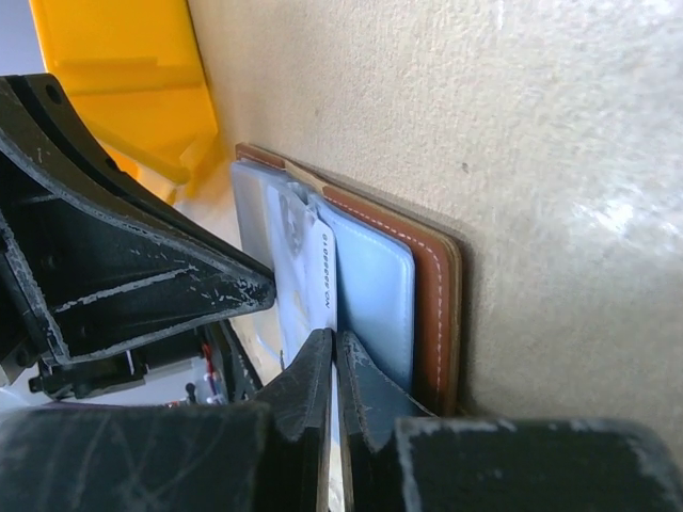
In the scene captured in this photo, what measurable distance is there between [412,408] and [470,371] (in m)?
0.023

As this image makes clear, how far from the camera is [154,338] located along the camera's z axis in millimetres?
182

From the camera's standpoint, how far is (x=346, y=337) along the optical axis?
0.422 feet

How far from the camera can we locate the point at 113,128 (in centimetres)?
23.6

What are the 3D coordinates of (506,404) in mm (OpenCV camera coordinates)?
(34, 31, 95)

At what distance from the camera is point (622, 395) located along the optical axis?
7.0 cm

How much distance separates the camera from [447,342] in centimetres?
9.9

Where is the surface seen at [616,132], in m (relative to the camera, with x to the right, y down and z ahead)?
(0.037, -0.017, 0.062)

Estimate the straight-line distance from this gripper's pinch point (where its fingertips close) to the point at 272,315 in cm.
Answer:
9.5

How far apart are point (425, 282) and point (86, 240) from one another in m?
0.132

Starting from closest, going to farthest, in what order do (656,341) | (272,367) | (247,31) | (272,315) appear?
(656,341), (247,31), (272,315), (272,367)

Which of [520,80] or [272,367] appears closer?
[520,80]

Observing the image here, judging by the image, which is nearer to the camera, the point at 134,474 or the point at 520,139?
the point at 134,474

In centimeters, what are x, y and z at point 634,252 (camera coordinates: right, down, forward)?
(4.0, -0.1, 6.3)

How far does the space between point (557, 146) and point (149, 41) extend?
0.245 metres

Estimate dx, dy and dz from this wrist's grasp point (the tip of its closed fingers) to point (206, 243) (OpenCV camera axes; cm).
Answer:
(-5.2, -3.3, 3.5)

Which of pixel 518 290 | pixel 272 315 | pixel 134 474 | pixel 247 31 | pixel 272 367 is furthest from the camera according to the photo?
pixel 272 367

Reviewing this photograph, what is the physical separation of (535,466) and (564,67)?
58mm

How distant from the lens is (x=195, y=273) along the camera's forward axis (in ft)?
0.593

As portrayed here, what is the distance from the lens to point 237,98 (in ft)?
0.724

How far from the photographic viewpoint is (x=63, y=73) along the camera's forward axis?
22.3cm

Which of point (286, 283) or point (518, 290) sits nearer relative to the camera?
point (518, 290)

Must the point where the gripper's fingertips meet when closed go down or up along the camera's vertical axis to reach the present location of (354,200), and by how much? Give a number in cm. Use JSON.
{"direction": "up", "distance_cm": 4.3}

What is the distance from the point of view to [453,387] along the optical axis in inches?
4.10

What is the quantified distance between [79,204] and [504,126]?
138 mm

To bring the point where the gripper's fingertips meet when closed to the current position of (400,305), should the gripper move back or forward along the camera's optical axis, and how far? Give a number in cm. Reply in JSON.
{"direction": "back", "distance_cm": 4.2}

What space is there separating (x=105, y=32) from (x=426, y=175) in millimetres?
218
